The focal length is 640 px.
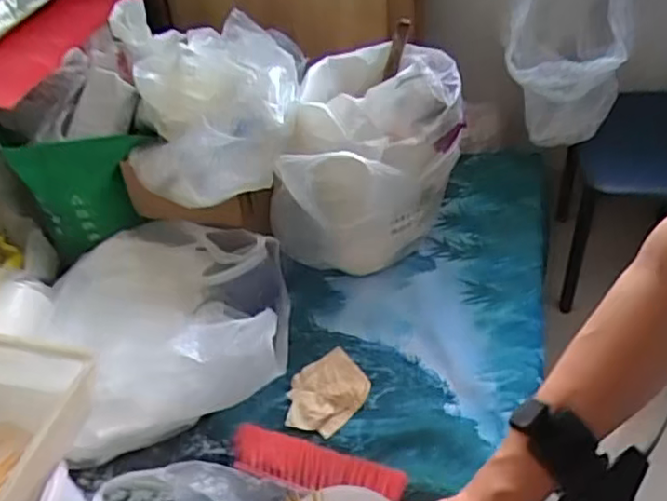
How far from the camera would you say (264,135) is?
104.8 centimetres

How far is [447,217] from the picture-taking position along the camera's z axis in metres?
1.278

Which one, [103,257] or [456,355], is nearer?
[456,355]

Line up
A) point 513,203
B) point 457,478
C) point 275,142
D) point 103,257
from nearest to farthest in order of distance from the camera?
point 457,478 → point 275,142 → point 103,257 → point 513,203

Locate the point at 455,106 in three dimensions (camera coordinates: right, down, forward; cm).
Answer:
(20.9, -24.7, 108.8)

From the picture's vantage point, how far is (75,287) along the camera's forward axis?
3.633 feet

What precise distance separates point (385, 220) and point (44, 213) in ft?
2.030

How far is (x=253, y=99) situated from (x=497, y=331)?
56.2 cm

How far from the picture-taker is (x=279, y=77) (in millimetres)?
1063

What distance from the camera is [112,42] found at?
1229 mm

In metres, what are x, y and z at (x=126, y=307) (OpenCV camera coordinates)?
(-0.345, 0.095, 1.092)

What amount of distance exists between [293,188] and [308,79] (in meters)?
0.195

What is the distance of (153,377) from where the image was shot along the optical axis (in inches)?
36.57

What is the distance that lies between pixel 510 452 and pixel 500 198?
96.4cm

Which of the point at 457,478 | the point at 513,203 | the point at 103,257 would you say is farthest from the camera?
the point at 513,203

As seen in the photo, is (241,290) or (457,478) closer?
(457,478)

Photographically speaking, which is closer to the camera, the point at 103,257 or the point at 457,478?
the point at 457,478

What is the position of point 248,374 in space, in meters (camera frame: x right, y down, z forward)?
(-0.126, 0.186, 0.967)

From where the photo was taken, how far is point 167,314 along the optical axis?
107.9cm

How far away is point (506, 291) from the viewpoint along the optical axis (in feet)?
3.714

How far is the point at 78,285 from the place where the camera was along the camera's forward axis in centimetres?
111.1

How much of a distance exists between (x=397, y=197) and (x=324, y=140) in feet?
0.504

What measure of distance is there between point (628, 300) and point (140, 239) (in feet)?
3.095
